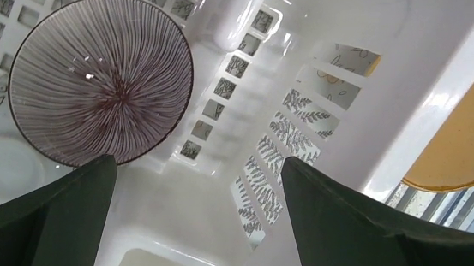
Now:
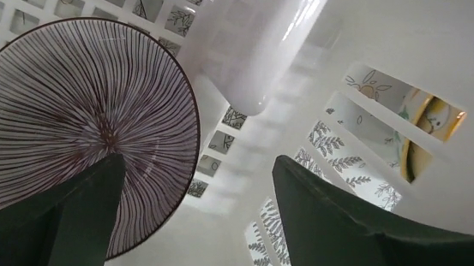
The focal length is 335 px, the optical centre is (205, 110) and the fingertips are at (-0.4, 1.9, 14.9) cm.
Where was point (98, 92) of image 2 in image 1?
[116, 59]
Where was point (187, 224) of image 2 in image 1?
[182, 183]
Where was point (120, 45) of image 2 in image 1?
[136, 18]
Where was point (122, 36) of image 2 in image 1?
[138, 10]
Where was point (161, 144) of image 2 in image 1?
[164, 99]
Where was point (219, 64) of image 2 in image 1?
[210, 35]
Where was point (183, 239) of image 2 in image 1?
[179, 196]
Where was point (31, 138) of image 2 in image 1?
[62, 90]
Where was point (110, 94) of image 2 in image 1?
[125, 60]
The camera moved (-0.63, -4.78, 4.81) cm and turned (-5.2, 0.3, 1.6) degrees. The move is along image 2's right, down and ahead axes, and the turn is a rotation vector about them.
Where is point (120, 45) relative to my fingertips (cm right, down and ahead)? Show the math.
Match in image 1: (136, 18)
Lens distortion: small
With the camera's turn undone = (136, 18) rotated by (5.2, -0.3, -1.6) degrees = (129, -14)
Disparity in y = -14 − 45 = -59 px
Pixels from centre = -14 − 110 = -124 px
Depth = (focal length × move down − pixels from centre × move ahead) / disparity = (335 × (-4.78) − (-124) × 4.81) / (-59) = (-1601.3 − (-596.44)) / (-59) = -1004.86 / (-59) = 17.0 cm
Right of the camera = (x − centre x) × depth / focal length = (120 − 205) × 17.0 / 335 = -4.3 cm
Down from the camera = (y − centre y) × depth / focal length = (45 − 110) × 17.0 / 335 = -3.3 cm
Offset = (right, down, depth) − fingertips = (-4.3, -3.3, 17.0) − (-0.4, 1.9, 14.9) = (-3.9, -5.2, 2.1) cm
Between the fingers? no
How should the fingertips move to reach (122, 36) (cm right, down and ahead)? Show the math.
Match in image 1: (138, 10)
Lens distortion: small
With the camera's turn undone = (138, 10) rotated by (5.2, -0.3, -1.6) degrees = (131, -22)
Disparity in y = -22 − 36 = -58 px
Pixels from centre = -22 − 110 = -132 px
Depth = (focal length × move down − pixels from centre × move ahead) / disparity = (335 × (-4.78) − (-132) × 4.81) / (-58) = (-1601.3 − (-634.92)) / (-58) = -966.38 / (-58) = 16.7 cm
Right of the camera = (x − centre x) × depth / focal length = (122 − 205) × 16.7 / 335 = -4.1 cm
Down from the camera = (y − centre y) × depth / focal length = (36 − 110) × 16.7 / 335 = -3.7 cm
Offset = (right, down, depth) − fingertips = (-4.1, -3.7, 16.7) − (-0.4, 1.9, 14.9) = (-3.7, -5.6, 1.8) cm
Between the fingers? no
